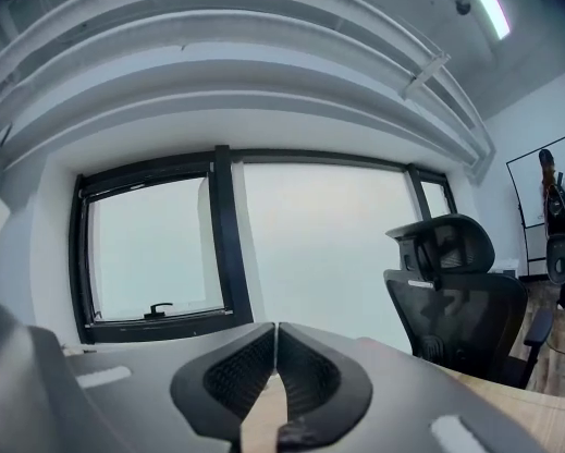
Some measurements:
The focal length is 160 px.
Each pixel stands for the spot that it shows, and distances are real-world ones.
(1) Work out how far the spot at pixel 409,122 is from the spot at pixel 218,318. No need to be exact. Use a full sentence.
Solution: Between the spot at pixel 409,122 and the spot at pixel 218,318, the distance is 1929 mm.
(2) Which of the spot at pixel 281,152 and the spot at pixel 218,318 is the camera farther from? Use a full sentence.
Solution: Of the two, the spot at pixel 281,152 and the spot at pixel 218,318, the farther is the spot at pixel 281,152.
(3) Camera distance of the spot at pixel 409,122? No need to be exact. Use a full sentence.
Solution: From the viewpoint of this photo, the spot at pixel 409,122 is 1067 mm away.
(4) Would the spot at pixel 266,270 be farther from the viewpoint than the spot at pixel 305,221?
Solution: No.
